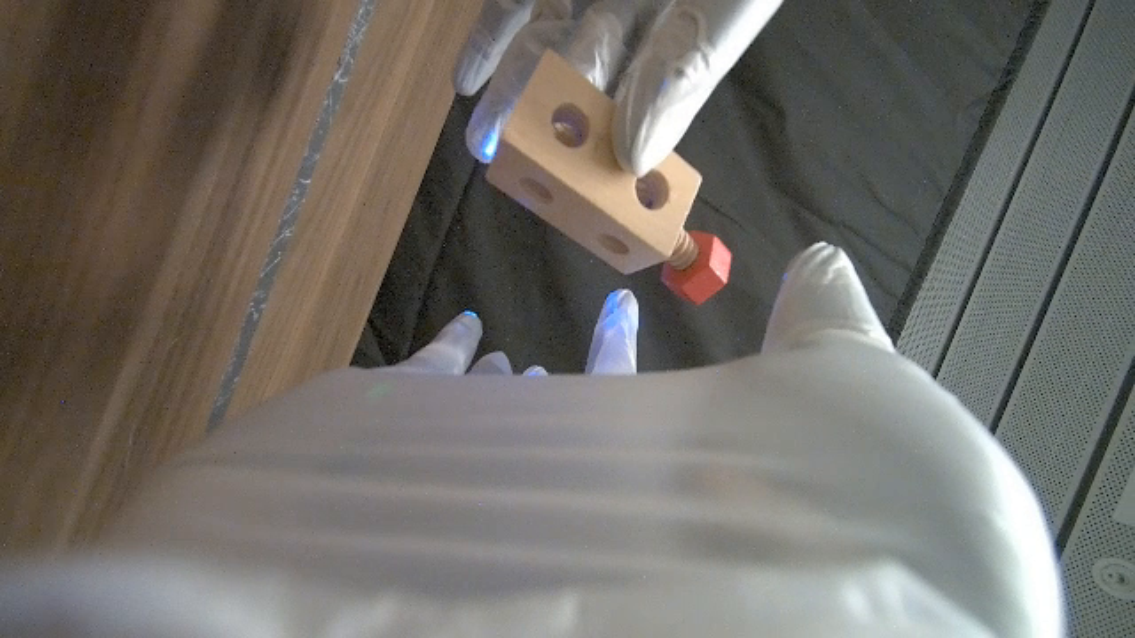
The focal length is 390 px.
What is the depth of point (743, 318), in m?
0.644
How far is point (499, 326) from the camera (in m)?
0.555
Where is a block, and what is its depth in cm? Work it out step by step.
Location: (591, 163)
Edge pixels: (513, 111), (681, 227)
Span in the image = sqrt((681 - 513)**2 + (227 - 111)**2) = 204 px
Actual span ~ 5.6 cm
Distance from the camera = focal length * actual span / span in the image = 390 * 5.6 / 204 = 10.7 cm
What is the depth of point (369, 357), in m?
0.526
